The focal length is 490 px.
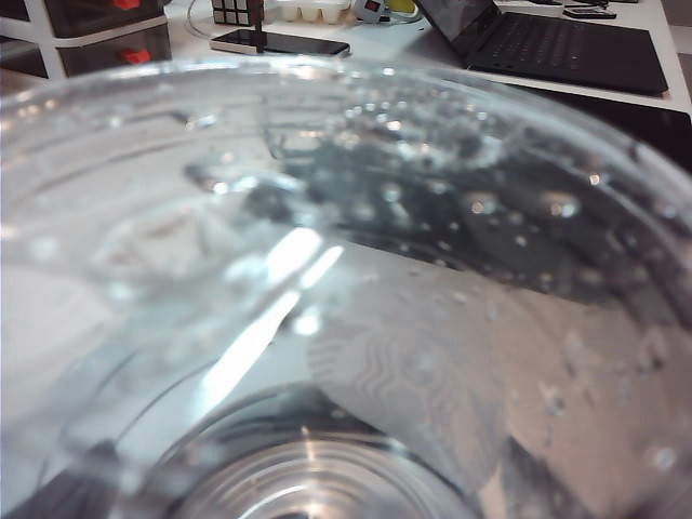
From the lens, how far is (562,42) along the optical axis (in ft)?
2.147

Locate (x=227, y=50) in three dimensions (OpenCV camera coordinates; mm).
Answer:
(-159, -262, 615)

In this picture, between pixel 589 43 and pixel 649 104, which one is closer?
pixel 649 104

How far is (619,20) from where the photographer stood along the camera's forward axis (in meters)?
0.846

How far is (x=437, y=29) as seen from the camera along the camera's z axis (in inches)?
22.67

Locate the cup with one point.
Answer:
[346, 271]

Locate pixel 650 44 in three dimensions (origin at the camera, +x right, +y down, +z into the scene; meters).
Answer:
(0.411, -0.301, 0.685)

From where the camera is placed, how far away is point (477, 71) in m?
0.573

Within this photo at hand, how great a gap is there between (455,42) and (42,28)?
430mm

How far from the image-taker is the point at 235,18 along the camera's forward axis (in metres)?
0.721

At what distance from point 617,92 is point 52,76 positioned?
56.8cm

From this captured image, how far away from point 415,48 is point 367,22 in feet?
0.490

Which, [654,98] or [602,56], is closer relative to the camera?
[654,98]

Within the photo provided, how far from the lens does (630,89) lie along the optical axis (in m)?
0.532

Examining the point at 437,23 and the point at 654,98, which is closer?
the point at 654,98

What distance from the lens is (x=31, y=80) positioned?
1.542ft

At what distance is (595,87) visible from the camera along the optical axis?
0.544 meters

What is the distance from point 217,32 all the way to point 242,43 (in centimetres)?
9.9
